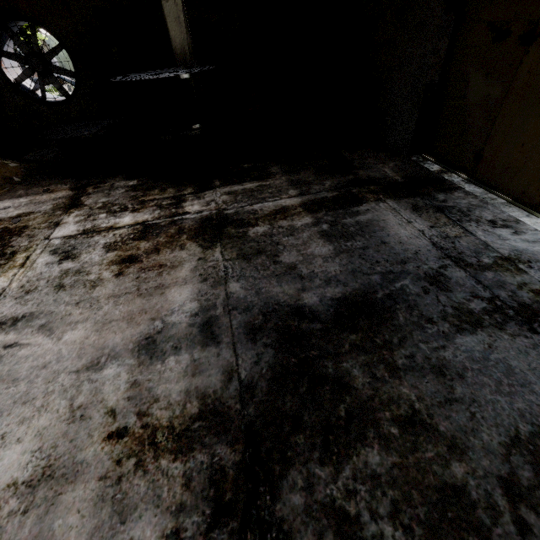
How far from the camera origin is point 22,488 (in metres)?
1.89

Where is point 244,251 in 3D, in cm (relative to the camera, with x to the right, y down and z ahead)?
(-36, -26, 373)

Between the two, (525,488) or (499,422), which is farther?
(499,422)

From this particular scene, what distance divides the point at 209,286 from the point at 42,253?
113 inches

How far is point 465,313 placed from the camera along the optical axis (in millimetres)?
2668

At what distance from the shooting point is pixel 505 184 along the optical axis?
4.14 metres

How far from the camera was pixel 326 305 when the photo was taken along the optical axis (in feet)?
9.46

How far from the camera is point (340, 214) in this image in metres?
4.23

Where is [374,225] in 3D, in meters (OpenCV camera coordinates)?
(1.52, -0.64, 3.93)

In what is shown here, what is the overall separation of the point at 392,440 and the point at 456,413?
1.81ft

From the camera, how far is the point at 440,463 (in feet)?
5.90

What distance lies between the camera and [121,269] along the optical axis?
3643 millimetres

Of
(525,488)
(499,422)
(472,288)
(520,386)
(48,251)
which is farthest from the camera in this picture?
(48,251)

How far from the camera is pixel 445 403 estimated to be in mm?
2068

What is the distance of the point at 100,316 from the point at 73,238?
210 cm

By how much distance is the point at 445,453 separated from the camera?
72.3 inches

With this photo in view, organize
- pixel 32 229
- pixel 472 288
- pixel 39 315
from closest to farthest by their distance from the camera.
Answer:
pixel 472 288 → pixel 39 315 → pixel 32 229

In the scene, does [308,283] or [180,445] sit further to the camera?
[308,283]

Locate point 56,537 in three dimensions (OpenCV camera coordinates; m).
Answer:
(-1.32, 1.66, 1.68)

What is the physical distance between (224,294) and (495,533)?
2.70 metres

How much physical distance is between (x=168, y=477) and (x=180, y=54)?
802cm

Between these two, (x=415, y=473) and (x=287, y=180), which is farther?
(x=287, y=180)

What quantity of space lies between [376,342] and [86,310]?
3.18m
